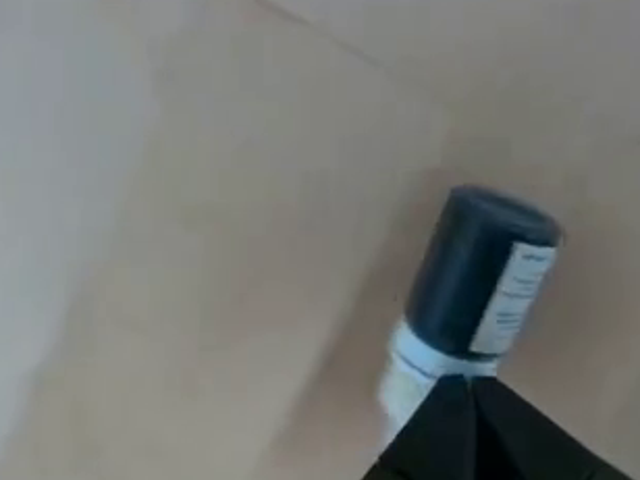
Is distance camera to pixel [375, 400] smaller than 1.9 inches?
no

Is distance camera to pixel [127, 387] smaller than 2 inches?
no

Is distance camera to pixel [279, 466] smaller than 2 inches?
no

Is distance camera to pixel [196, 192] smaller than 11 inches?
yes

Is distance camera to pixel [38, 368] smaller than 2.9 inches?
no

